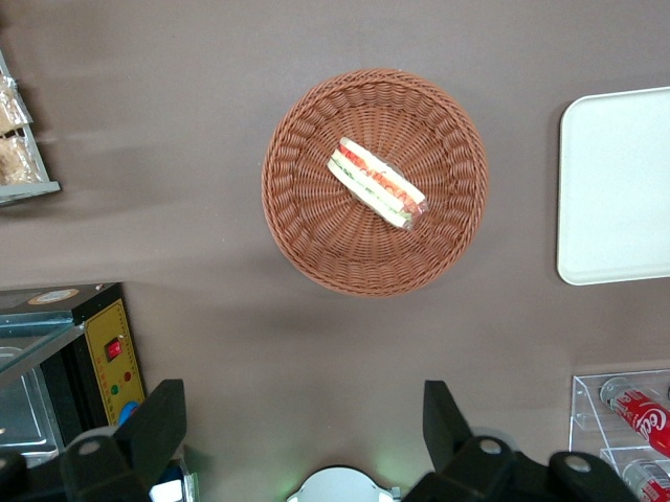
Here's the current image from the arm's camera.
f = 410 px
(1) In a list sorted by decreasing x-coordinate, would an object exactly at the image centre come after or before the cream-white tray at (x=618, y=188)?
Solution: after
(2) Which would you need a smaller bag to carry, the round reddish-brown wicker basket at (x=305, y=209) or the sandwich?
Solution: the sandwich
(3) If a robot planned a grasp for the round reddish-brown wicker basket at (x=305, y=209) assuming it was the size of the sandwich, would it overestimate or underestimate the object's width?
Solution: underestimate
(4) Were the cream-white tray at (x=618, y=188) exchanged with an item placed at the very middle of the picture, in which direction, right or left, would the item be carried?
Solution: right
